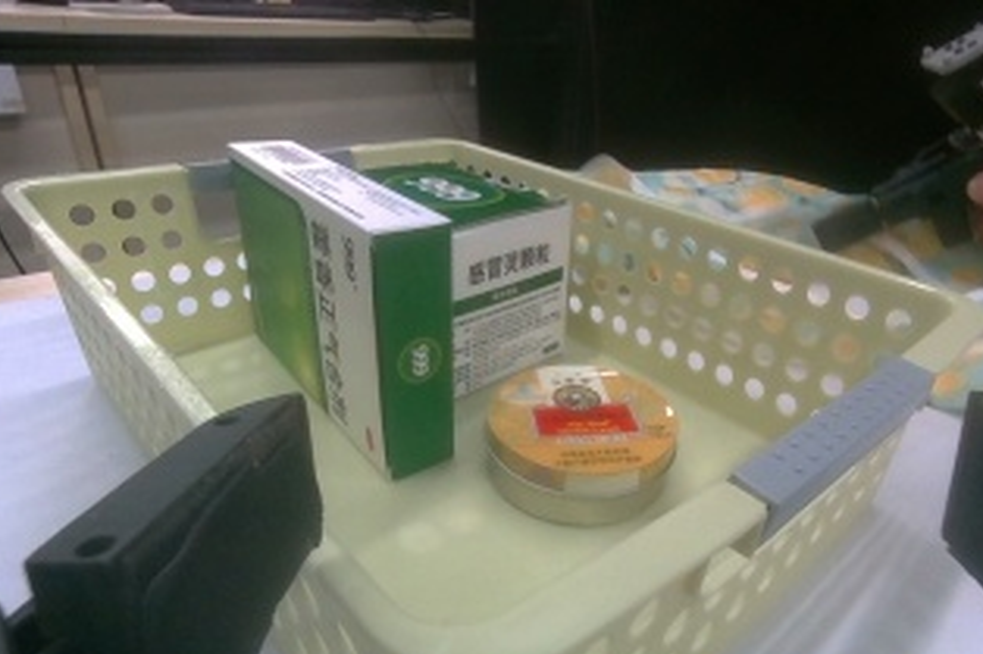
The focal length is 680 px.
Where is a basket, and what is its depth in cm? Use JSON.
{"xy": [486, 630], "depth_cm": 9.6}
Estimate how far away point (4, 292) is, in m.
0.402
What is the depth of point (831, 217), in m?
0.452
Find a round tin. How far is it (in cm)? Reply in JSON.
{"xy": [583, 420], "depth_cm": 24.6}
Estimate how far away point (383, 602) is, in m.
0.100
